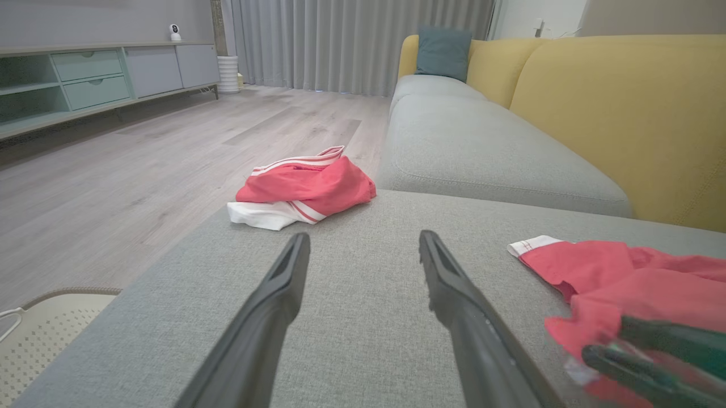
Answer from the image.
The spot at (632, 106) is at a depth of 0.66 m.
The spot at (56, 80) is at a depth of 1.35 m.
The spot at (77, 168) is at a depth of 1.26 m.
